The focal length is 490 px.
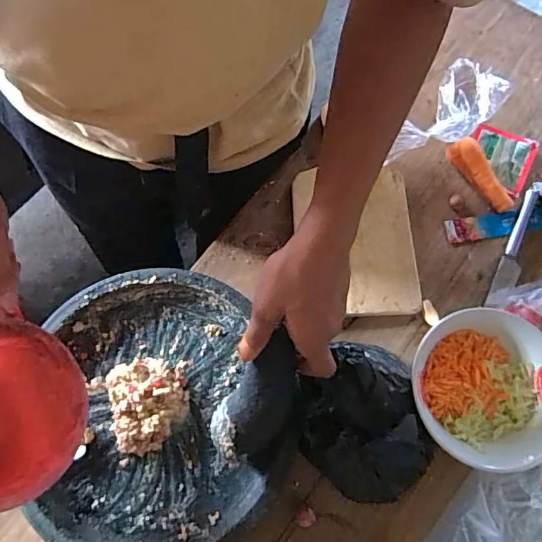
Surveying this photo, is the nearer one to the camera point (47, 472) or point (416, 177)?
point (47, 472)

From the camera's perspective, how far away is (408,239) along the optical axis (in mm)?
593

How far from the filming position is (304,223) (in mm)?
396

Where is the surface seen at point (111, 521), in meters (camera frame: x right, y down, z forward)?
(-0.157, 0.244, 0.488)

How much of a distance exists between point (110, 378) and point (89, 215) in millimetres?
251

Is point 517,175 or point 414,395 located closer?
point 414,395

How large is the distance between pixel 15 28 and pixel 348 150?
241mm

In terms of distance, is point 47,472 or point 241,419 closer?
point 47,472

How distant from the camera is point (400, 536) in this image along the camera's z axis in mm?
511

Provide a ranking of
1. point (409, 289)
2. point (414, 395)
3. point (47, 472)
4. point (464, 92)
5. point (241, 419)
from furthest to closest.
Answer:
point (464, 92)
point (409, 289)
point (414, 395)
point (241, 419)
point (47, 472)

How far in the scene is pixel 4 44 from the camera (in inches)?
11.10

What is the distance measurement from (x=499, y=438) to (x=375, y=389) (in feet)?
0.536

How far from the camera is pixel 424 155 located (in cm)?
63.4

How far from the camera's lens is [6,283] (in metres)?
0.389

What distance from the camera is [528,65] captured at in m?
0.675

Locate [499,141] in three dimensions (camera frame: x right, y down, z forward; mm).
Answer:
(299, -171, 639)

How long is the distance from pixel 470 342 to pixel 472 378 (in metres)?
0.038

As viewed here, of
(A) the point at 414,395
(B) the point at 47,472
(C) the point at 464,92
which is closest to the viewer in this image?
(B) the point at 47,472

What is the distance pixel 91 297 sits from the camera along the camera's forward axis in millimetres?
530

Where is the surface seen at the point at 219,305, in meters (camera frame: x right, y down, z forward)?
(-0.056, 0.036, 0.536)

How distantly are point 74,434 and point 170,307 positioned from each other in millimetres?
173

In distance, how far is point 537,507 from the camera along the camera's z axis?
447mm

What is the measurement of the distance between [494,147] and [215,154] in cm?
38.9
